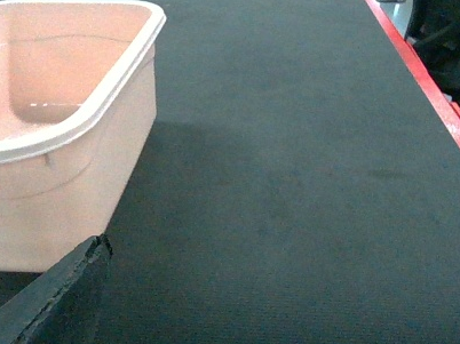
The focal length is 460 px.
Prompt: Quick one: fingertip distance to the box at 2,192?
Response: 26.7cm

